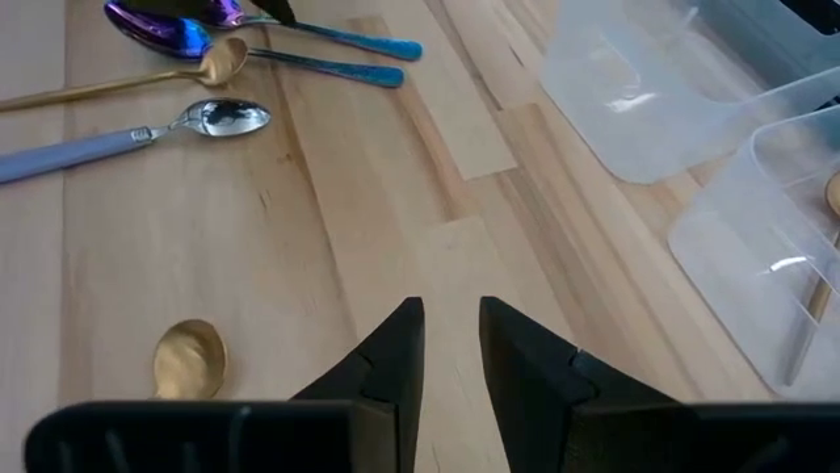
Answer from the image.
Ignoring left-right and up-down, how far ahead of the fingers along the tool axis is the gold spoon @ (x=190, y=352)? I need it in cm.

About 6.8 centimetres

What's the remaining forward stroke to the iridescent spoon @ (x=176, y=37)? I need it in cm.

About 21.9 centimetres

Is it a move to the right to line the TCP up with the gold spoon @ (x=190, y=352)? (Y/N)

N

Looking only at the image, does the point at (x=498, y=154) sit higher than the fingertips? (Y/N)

Y

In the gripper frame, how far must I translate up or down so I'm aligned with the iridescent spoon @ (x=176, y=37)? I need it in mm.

Up 83 millimetres

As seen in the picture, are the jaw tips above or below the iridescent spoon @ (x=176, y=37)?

Below

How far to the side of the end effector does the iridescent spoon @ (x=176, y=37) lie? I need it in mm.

Left 173 millimetres

